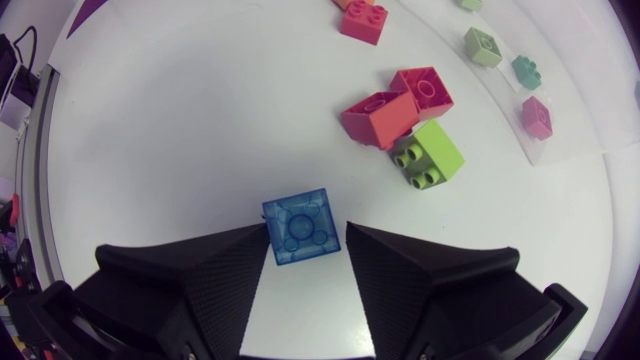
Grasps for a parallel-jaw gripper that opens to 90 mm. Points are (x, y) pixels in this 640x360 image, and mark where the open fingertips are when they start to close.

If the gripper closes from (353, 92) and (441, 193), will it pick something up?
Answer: Yes

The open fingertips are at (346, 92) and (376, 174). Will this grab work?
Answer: Yes

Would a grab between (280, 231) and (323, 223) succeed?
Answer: No

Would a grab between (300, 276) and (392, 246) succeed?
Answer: No

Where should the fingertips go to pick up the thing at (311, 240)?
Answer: [[254, 238], [349, 214]]

